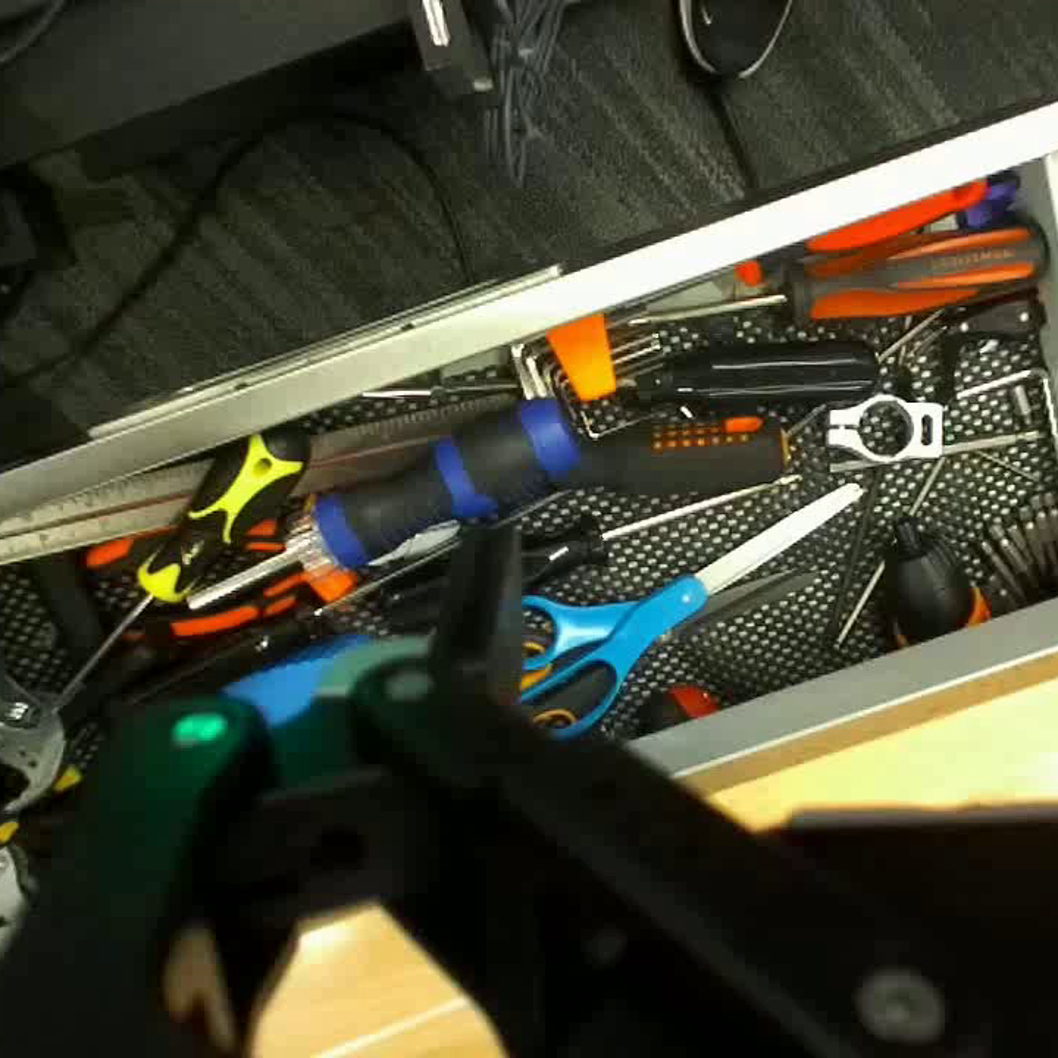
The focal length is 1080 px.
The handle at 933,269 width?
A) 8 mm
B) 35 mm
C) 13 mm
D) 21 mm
B

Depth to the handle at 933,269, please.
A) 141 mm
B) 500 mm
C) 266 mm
B

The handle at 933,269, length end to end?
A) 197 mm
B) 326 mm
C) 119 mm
C

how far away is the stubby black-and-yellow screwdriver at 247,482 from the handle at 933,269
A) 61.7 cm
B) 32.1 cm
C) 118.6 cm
B

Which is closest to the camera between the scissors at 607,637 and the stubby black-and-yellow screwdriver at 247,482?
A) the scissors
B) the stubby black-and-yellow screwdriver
B

